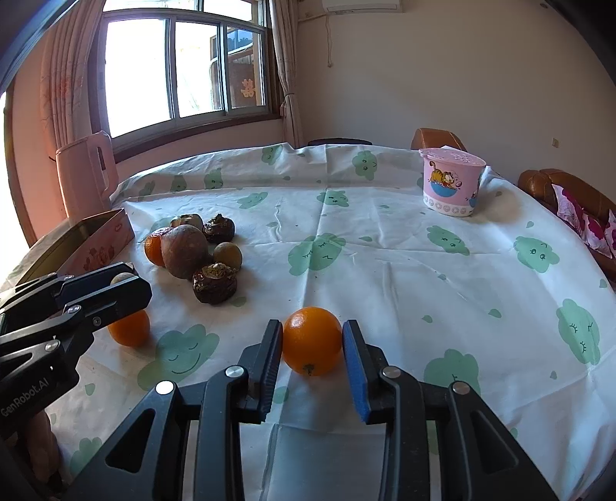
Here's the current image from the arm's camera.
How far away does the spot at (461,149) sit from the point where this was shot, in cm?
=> about 97.6 cm
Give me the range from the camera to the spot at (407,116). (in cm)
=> about 184.3 cm
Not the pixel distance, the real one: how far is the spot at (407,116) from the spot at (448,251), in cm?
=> about 231.7 cm
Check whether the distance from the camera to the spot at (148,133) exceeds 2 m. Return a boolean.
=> false
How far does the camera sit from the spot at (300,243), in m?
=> about 0.231 m
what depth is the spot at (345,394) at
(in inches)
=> about 4.4 in
